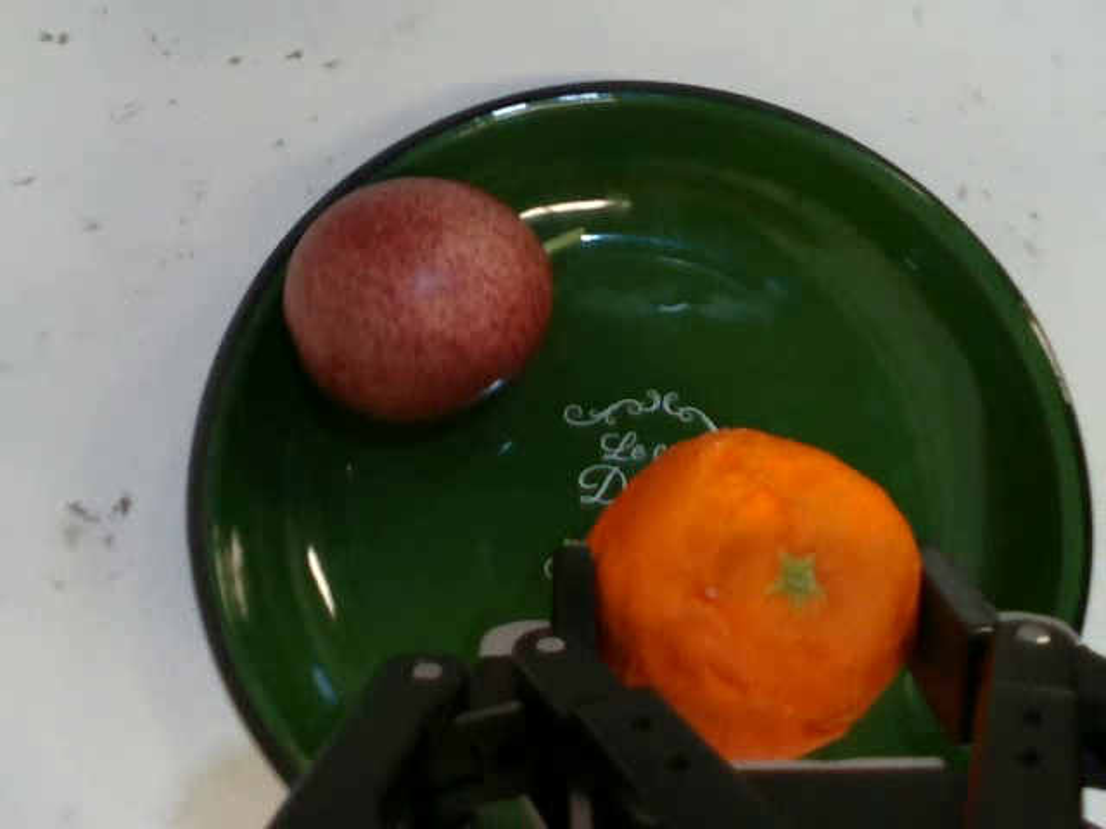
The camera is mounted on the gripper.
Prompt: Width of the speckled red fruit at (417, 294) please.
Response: Roughly 0.066 meters

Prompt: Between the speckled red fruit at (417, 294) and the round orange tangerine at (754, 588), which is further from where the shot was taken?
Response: The speckled red fruit

